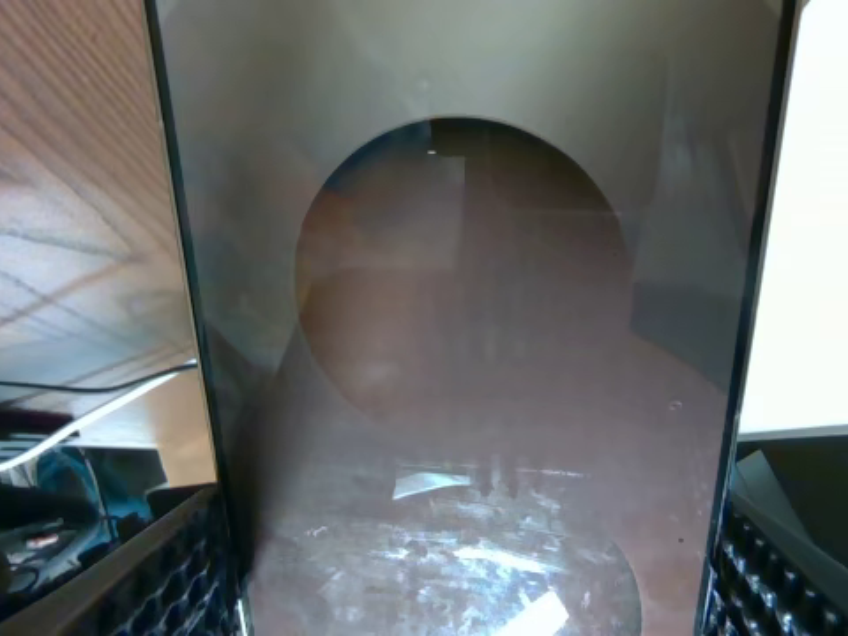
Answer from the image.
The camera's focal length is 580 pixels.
1. If I want the fingers aimed exactly at the phone near (472, 354), how do I shift them without going forward?
You'd go 0.0 inches left and 1.3 inches up.
